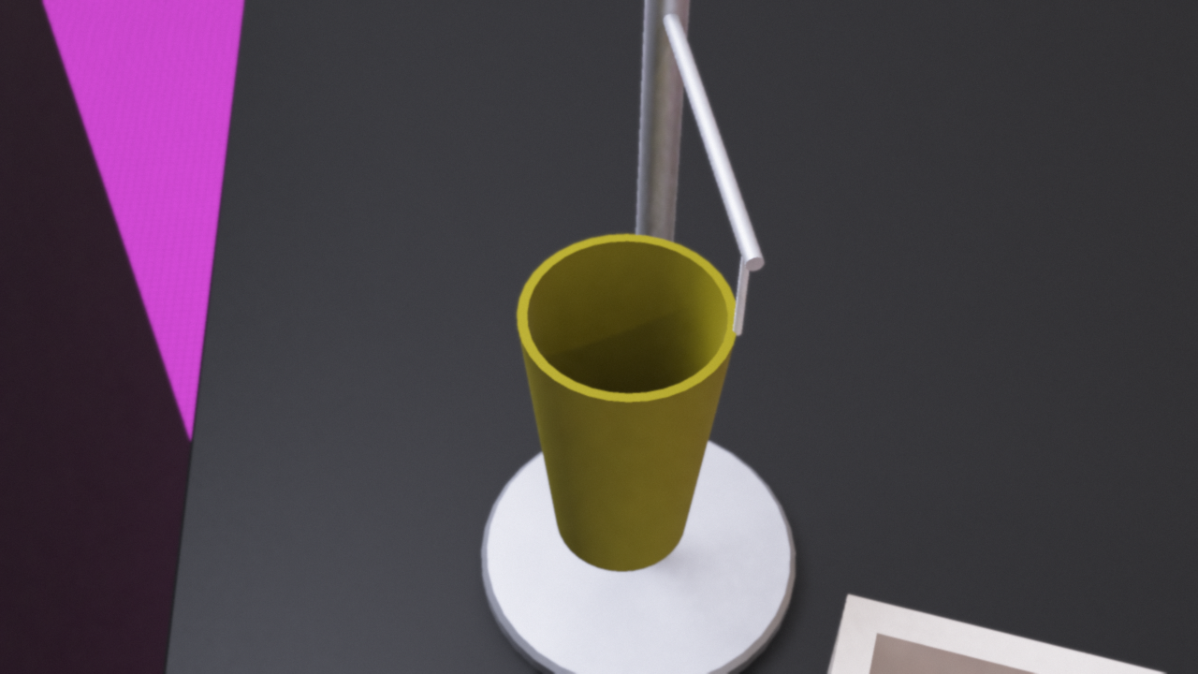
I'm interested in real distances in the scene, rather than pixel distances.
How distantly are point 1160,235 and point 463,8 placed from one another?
0.47 m

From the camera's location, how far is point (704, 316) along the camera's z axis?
0.47m

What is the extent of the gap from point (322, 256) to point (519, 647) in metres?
0.28

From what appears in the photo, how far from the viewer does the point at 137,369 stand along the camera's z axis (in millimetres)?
1464

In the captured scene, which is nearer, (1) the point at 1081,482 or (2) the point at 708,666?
(2) the point at 708,666

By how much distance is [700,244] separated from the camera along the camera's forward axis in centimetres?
89.2

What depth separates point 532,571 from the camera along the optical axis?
734 mm

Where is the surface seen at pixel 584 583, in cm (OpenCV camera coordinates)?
(-0.7, 11.8, 72.9)

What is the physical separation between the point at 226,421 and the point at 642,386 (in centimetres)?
36.1

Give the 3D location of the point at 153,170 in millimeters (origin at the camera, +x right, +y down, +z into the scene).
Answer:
(-653, -244, 2241)

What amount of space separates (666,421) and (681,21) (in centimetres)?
13.4

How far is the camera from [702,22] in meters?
1.02

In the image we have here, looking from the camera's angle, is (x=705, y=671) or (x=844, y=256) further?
(x=844, y=256)

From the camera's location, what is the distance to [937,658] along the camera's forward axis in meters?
0.48

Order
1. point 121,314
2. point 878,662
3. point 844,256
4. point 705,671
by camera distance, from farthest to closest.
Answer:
1. point 121,314
2. point 844,256
3. point 705,671
4. point 878,662

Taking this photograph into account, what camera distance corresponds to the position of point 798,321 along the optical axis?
854 millimetres

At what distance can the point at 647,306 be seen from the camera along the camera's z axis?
0.49 m
